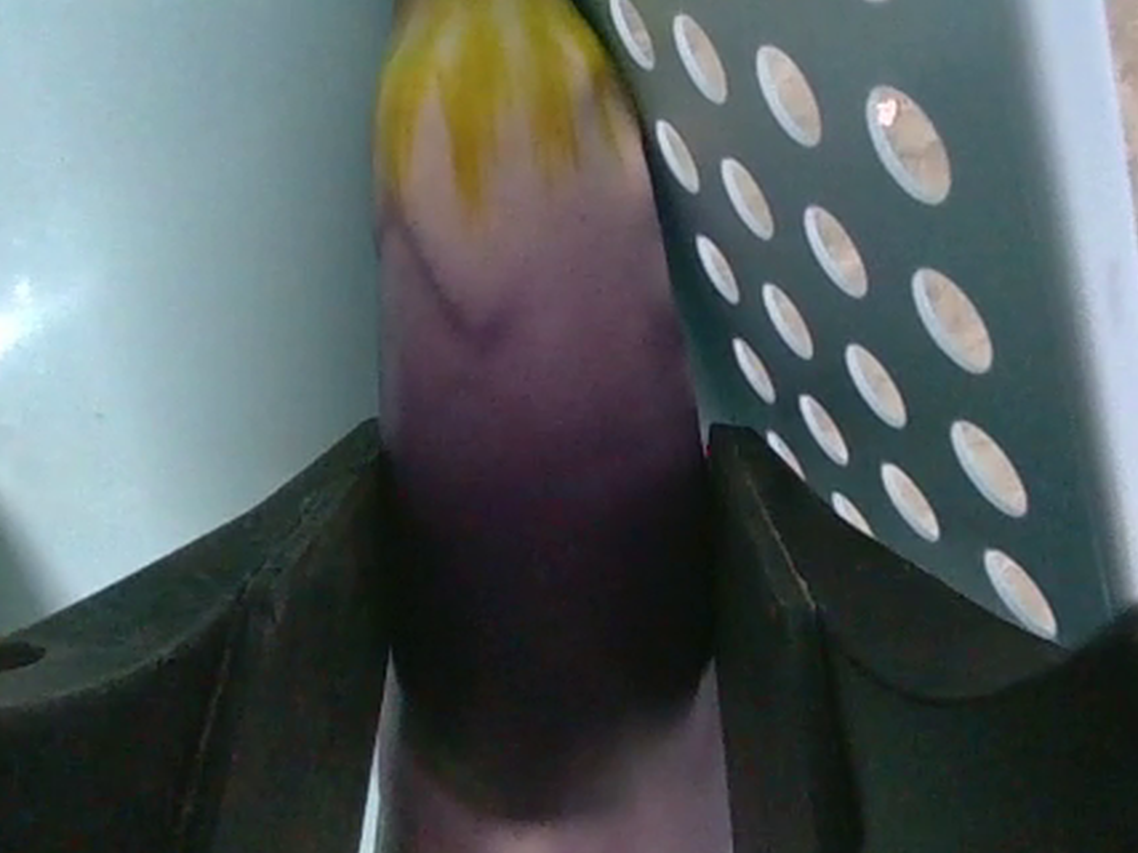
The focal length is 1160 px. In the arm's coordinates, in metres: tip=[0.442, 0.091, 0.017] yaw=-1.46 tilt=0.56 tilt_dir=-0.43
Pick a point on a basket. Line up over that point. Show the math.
Basket: pixel (840, 67)
Going straight down, the gripper lands at: (560, 446)
Offset right in the picture ≈ 0.007 m
Offset up in the picture ≈ 0.059 m
Picture right, in the arm's axes = (cos(yaw), sin(yaw)) = (cos(-1.46), sin(-1.46)) = (0.111, -0.994)
Picture up, in the arm's axes = (-sin(yaw), cos(yaw)) = (0.994, 0.111)
Move = offset right × picture right + offset up × picture up = 0.007 × (0.111, -0.994) + 0.059 × (0.994, 0.111) = (0.059, 0.000) m
Goal = tip + move = (0.442, 0.091) + (0.059, 0.000) = (0.501, 0.091) m
Distance to move = √(0.059² + 0.000²) = 0.059 m
Lined up to begin with (within 0.02 m)? 0.059 ≥ 0.02, so no
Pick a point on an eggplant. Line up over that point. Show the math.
Eggplant: pixel (521, 334)
Going straight down, the gripper lands at: (560, 446)
Offset right in the picture ≈ -0.010 m
Offset up in the picture ≈ 0.026 m
Picture right, in the arm's axes = (cos(yaw), sin(yaw)) = (cos(-1.46), sin(-1.46)) = (0.111, -0.994)
Picture up, in the arm's axes = (-sin(yaw), cos(yaw)) = (0.994, 0.111)
Move = offset right × picture right + offset up × picture up = -0.010 × (0.111, -0.994) + 0.026 × (0.994, 0.111) = (0.025, 0.013) m
Goal = tip + move = (0.442, 0.091) + (0.025, 0.013) = (0.467, 0.104) m
Distance to move = √(0.025² + 0.013²) = 0.028 m
Lined up to begin with (within 0.02 m)? 0.028 ≥ 0.02, so no
